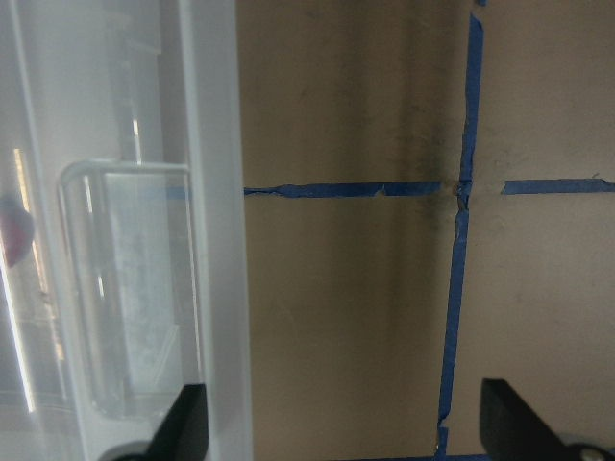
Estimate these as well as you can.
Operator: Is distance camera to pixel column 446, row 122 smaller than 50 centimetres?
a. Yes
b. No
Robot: a.
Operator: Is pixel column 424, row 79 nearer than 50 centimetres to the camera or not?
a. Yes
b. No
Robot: a.
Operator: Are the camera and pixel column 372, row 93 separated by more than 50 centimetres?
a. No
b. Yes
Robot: a.
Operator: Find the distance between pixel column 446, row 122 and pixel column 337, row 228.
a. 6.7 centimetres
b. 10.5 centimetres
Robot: b.
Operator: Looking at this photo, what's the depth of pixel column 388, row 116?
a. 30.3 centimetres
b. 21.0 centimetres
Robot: a.
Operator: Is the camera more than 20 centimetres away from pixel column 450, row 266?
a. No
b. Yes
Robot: b.
